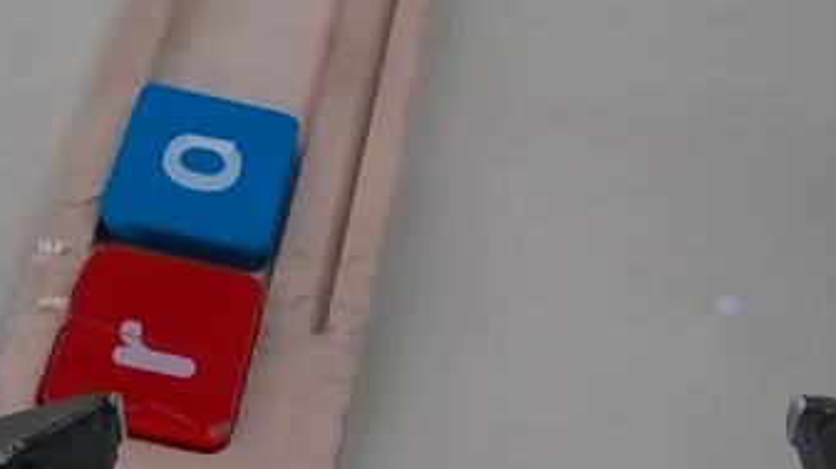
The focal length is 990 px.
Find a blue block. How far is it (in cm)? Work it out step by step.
Location: (202, 174)
Endpoints: (117, 157), (289, 197)
Span in the image = sqrt((289 - 117)^2 + (197 - 157)^2) = 177 px
Actual span: about 3.0 cm
Depth = focal length * actual span / span in the image = 990 * 3.0 / 177 = 16.8 cm
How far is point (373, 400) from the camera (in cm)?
16.7
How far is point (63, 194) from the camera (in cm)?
17.0
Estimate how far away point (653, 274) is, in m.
0.19
